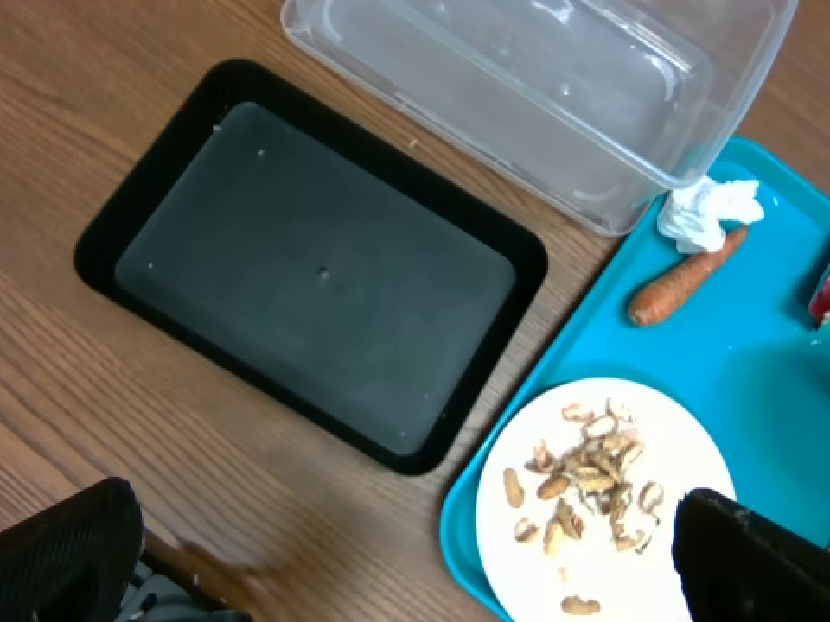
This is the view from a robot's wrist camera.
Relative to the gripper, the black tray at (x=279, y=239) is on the left.
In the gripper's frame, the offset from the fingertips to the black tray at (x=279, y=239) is 92 millimetres to the left, 57 millimetres down and 310 millimetres forward.
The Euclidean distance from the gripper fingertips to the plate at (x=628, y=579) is 359 millimetres.
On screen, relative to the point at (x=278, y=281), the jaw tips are lower.
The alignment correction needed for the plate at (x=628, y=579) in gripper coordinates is 151 millimetres to the right and 262 millimetres down.
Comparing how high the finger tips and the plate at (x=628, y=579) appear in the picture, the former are higher.
